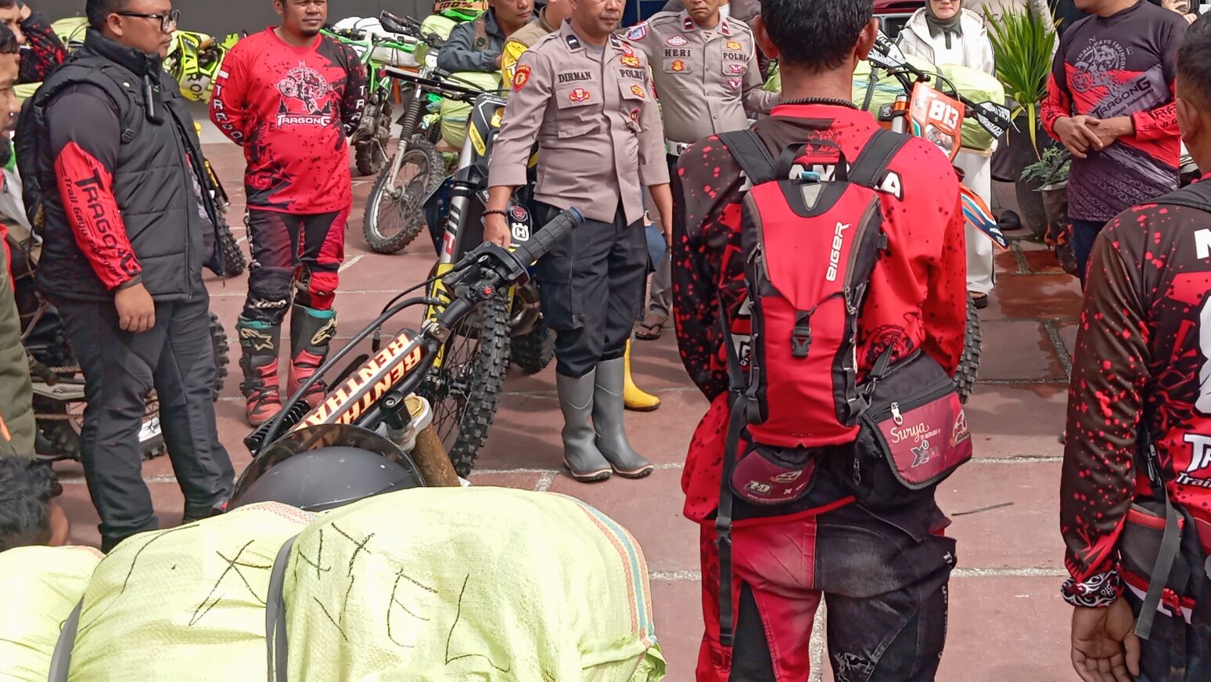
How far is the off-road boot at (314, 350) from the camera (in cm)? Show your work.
Edge pixels: (296, 305), (292, 395)
Actual size ≈ 34.7 cm
Size in the image = √((296 − 292)² + (395 − 305)²) = 90 px
Focal length ≈ 1620 px
Depth = focal length × actual size ÷ size in the image = 1620 × 34.7 ÷ 90 = 624.6 cm
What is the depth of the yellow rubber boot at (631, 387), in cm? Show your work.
Edge pixels: (626, 343), (659, 407)
Actual size ≈ 27.3 cm
Size in the image = √((659 − 626)² + (407 − 343)²) = 72 px
Depth = focal length × actual size ÷ size in the image = 1620 × 27.3 ÷ 72 = 614.2 cm
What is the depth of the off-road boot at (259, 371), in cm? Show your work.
Edge pixels: (256, 320), (263, 423)
Actual size ≈ 38.8 cm
Size in the image = √((263 − 256)² + (423 − 320)²) = 103 px
Depth = focal length × actual size ÷ size in the image = 1620 × 38.8 ÷ 103 = 610.3 cm
